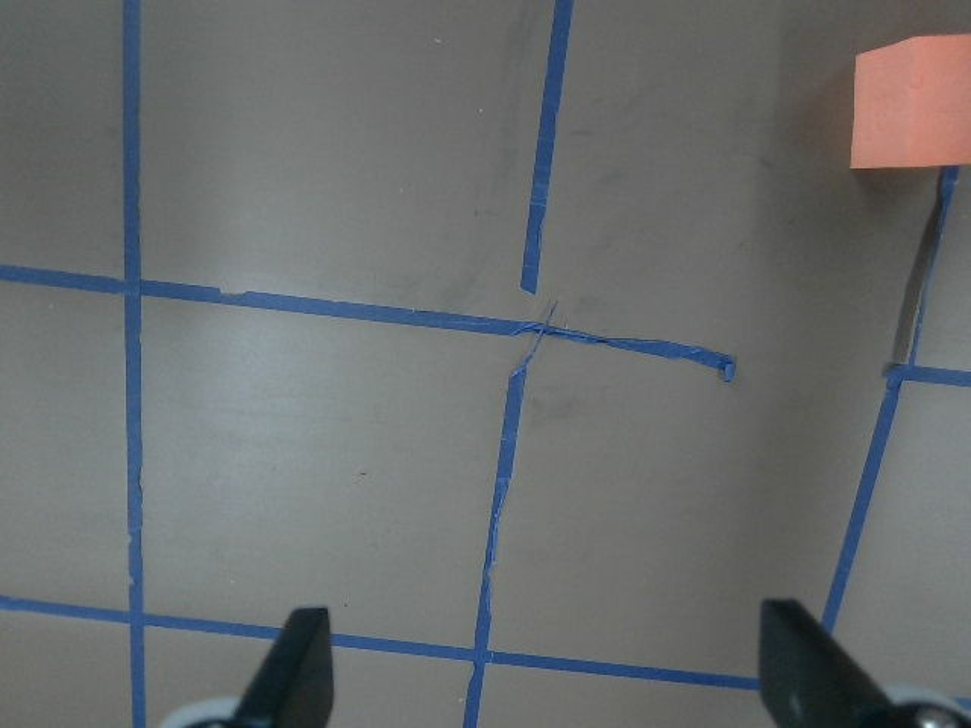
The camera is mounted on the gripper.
the orange block near (912,87) relative to gripper ... Right by 20.0 cm, then up by 17.8 cm, then forward by 21.5 cm.
